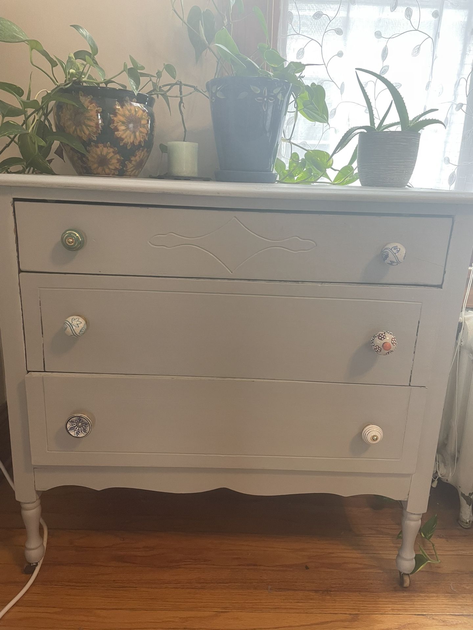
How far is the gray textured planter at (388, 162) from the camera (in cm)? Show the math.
Opposite edges: (356, 158), (417, 158)
Physical span ~ 12.6 cm
Apparent span = 417 - 356 = 61 px
Focal length ~ 420 px
Distance from the camera = focal length * physical span / apparent span = 420 * 12.6 / 61 = 86.8 cm
